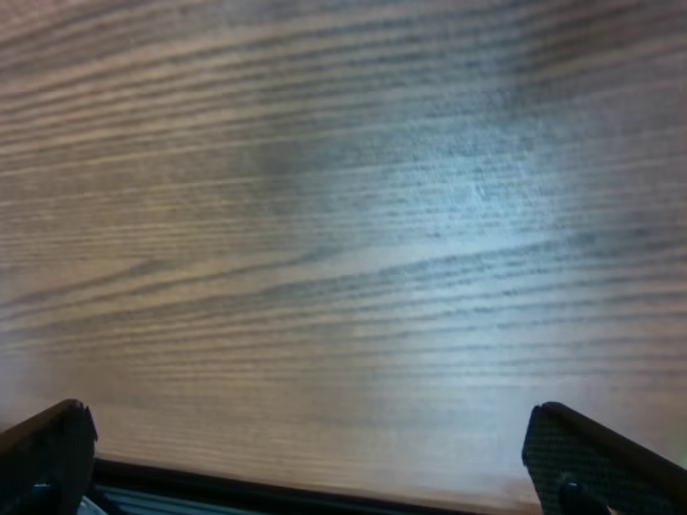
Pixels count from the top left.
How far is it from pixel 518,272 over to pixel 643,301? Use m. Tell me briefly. 0.039 m
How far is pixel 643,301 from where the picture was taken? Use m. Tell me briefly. Roughly 0.154 m from the viewpoint.
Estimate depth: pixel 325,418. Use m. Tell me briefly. About 0.243 m.
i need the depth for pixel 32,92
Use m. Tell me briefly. 0.145 m or so.
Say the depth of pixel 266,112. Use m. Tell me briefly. About 0.135 m.
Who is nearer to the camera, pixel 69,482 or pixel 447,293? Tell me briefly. Pixel 69,482 is nearer.
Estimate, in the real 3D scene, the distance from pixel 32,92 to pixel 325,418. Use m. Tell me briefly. Estimated: 0.194 m.
